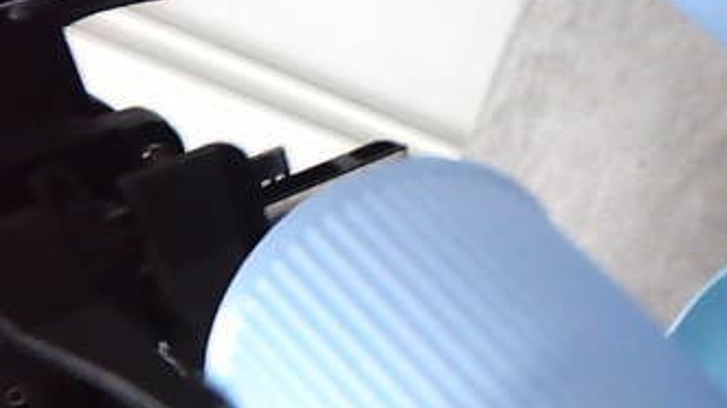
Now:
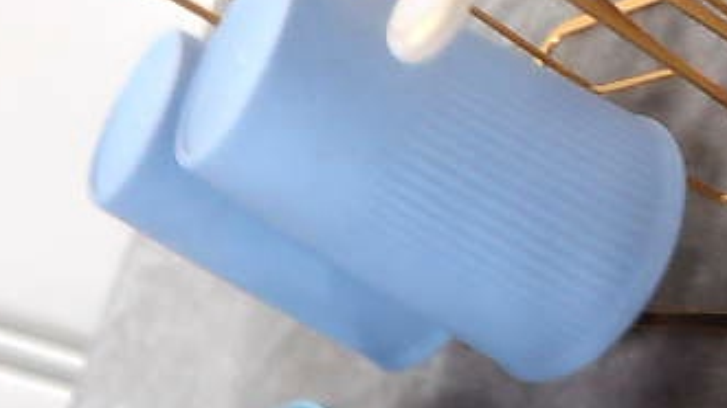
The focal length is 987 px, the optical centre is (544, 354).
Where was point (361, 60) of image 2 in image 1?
out of view
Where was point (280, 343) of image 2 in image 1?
[706, 152]
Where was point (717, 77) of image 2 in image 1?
out of view
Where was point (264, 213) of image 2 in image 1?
out of view
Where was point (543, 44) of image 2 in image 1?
out of view
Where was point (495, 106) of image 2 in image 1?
out of view
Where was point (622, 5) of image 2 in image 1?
out of view
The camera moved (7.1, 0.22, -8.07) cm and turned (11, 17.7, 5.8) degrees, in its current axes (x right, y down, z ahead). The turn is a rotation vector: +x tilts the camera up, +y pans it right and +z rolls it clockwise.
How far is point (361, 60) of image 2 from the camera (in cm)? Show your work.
In image 1: out of view, so can't triangulate
Depth by eye ~ 21.1 cm
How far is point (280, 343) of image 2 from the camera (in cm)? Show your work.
In image 1: (706, 152)
Lens distortion: small
Corrected for the turn = (706, 152) rotated by (-11, -17.7, -5.8) degrees = (387, 346)
Shift in x = 387 - 280 = 107 px
Pixels from centre = 387 - 544 = -157 px
Depth = (focal length * move right - pixels from centre * move ahead) / shift = (987 * 7.1 - (-157) * (-8.07)) / 107 = (7007.7 - 1266.99) / 107 = 5740.71 / 107 = 53.7 cm
